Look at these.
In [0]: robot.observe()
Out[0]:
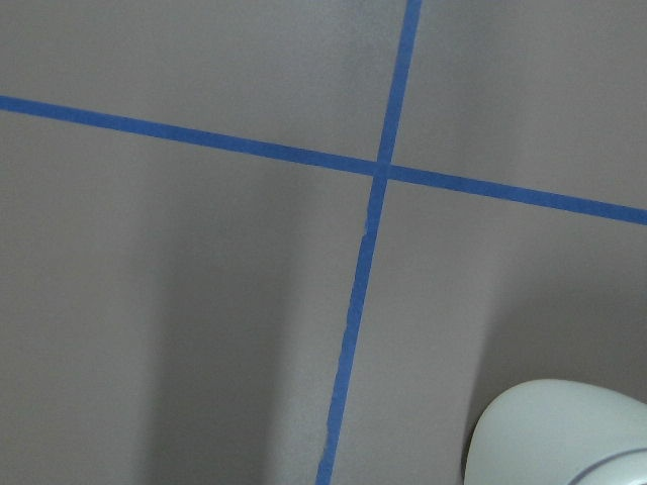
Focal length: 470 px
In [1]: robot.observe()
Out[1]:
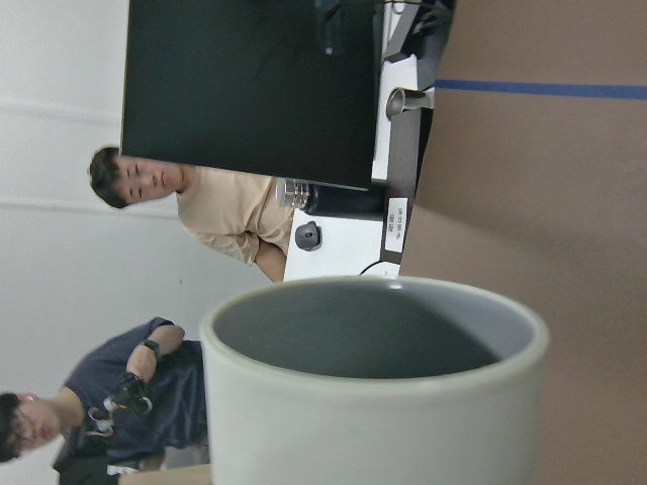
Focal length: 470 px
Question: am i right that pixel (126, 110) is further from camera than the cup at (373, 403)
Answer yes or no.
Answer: Yes.

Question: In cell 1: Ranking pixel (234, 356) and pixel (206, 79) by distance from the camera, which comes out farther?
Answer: pixel (206, 79)

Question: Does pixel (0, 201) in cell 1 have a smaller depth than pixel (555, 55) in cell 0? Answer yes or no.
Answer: No.

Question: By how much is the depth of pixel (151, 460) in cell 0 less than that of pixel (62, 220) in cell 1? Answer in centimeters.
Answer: 185.4

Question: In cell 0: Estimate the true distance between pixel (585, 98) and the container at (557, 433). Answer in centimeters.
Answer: 21.9

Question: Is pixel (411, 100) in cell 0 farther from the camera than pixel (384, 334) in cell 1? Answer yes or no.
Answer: Yes.

